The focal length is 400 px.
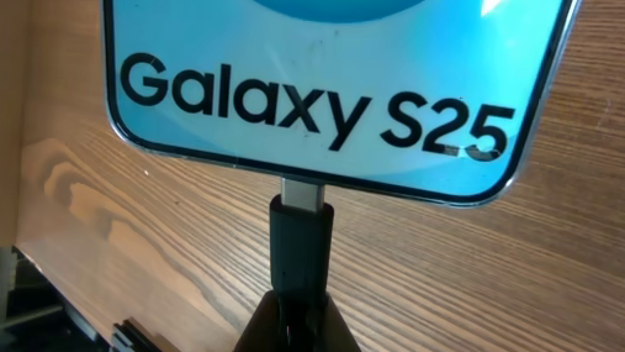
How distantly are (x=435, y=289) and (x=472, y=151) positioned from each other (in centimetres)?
24.1

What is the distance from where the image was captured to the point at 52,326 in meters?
1.851

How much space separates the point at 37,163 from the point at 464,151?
2.571 ft

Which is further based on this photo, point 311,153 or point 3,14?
point 3,14

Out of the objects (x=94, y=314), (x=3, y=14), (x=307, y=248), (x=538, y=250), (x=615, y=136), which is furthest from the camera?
(x=3, y=14)

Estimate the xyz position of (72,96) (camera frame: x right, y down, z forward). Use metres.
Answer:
(-0.362, -0.119, 0.582)

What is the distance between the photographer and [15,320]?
1.799 metres

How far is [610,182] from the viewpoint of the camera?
22.1 cm

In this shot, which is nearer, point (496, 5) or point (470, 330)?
point (496, 5)

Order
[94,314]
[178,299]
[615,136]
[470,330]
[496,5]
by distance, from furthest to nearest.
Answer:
[94,314] → [178,299] → [470,330] → [615,136] → [496,5]

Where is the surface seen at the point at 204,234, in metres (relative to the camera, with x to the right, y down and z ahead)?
(-0.114, 0.061, 0.419)

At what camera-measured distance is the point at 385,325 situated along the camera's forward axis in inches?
11.96

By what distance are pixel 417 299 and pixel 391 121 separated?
25.4 centimetres

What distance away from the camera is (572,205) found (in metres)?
0.232

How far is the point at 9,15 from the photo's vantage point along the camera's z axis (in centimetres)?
64.1

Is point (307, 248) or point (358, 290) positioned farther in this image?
point (358, 290)

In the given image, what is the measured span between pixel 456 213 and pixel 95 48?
52.1cm

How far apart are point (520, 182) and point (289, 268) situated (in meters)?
0.209

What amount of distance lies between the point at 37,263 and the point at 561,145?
0.791 m

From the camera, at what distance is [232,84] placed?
0.063 meters

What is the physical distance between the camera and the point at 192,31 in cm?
6.1

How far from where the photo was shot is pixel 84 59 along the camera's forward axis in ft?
1.831

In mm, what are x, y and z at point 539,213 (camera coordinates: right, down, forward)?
(134, 22, 242)
